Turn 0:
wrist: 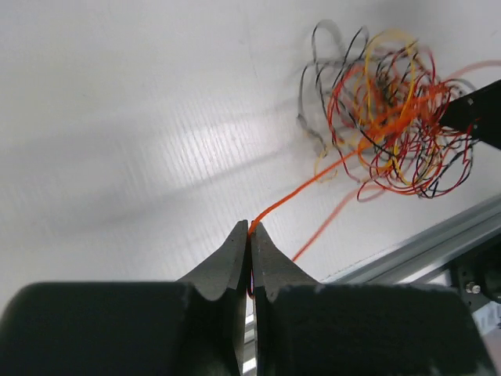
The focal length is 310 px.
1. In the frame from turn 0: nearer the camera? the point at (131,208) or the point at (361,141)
point at (131,208)
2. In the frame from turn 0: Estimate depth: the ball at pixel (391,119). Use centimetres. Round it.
29
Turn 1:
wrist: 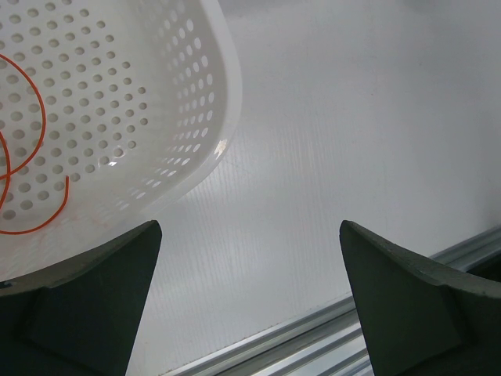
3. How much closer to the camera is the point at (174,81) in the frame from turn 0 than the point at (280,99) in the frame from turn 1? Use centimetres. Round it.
6
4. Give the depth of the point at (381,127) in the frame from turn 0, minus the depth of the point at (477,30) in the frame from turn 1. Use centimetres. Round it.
-15
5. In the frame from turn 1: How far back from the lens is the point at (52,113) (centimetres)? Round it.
22
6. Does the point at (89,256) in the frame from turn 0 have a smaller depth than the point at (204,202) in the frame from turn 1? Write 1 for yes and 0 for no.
1
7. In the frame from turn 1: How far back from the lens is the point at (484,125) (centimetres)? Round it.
46
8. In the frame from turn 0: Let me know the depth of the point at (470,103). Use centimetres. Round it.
24
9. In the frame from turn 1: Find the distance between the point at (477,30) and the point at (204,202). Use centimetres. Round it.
46
